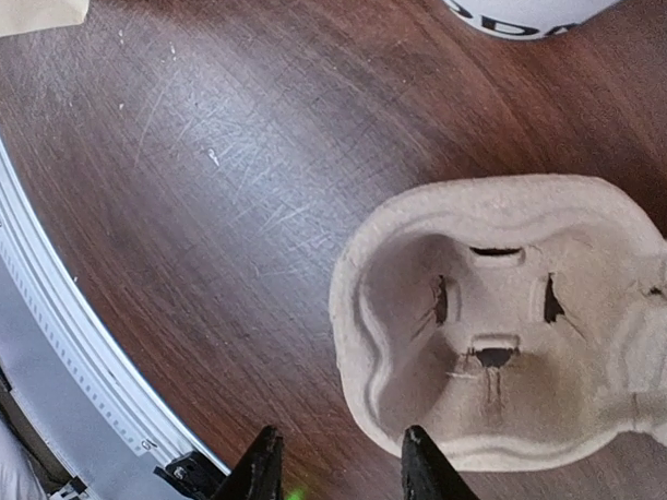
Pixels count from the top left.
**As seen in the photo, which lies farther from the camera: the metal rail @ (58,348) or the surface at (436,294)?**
the metal rail @ (58,348)

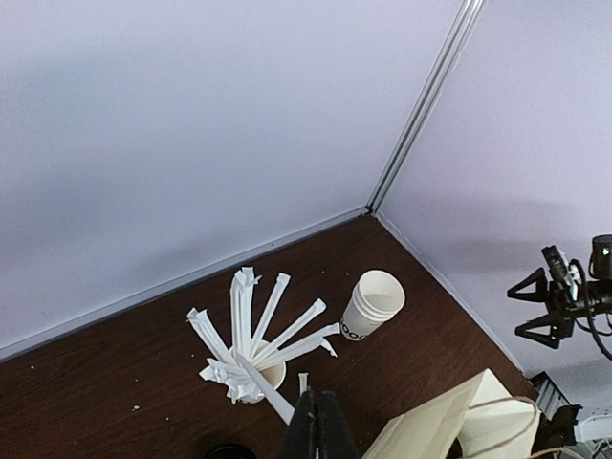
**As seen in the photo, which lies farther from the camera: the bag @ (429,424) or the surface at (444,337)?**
the surface at (444,337)

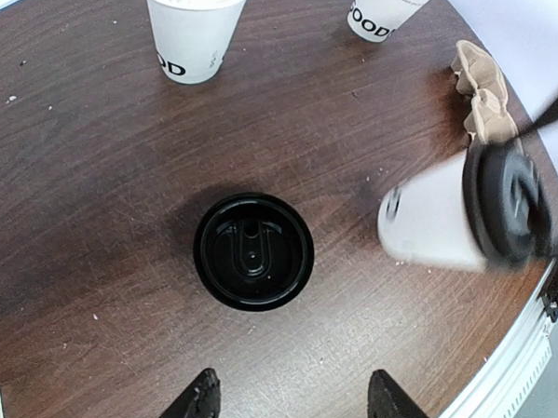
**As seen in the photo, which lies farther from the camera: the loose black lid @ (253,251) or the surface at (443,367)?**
the surface at (443,367)

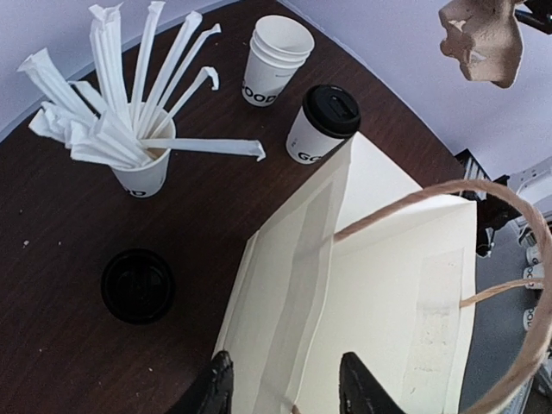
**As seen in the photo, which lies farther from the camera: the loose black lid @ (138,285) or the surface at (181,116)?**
the surface at (181,116)

